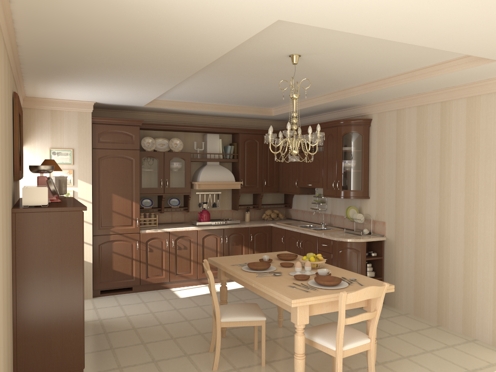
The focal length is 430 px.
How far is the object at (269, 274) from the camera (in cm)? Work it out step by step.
Endpoints: (257, 275), (281, 273)
Actual size ≈ 19.9 cm
Size in the image = √((281 − 257)² + (275 − 273)²) = 24 px
Depth = focal length × actual size ÷ size in the image = 430 × 19.9 ÷ 24 = 356.5 cm
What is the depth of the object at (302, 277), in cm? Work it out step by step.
Endpoints: (293, 276), (309, 277)
Actual size ≈ 12.3 cm
Size in the image = √((309 − 293)² + (277 − 276)²) = 16 px
Depth = focal length × actual size ÷ size in the image = 430 × 12.3 ÷ 16 = 330.6 cm
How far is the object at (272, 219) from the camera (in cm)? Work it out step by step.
Endpoints: (262, 219), (285, 218)
Actual size ≈ 38.4 cm
Size in the image = √((285 − 262)² + (219 − 218)²) = 23 px
Depth = focal length × actual size ÷ size in the image = 430 × 38.4 ÷ 23 = 717.9 cm
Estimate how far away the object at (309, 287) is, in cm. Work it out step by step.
Endpoints: (300, 284), (316, 289)
Actual size ≈ 12.5 cm
Size in the image = √((316 − 300)² + (289 − 284)²) = 17 px
Depth = focal length × actual size ÷ size in the image = 430 × 12.5 ÷ 17 = 316.2 cm
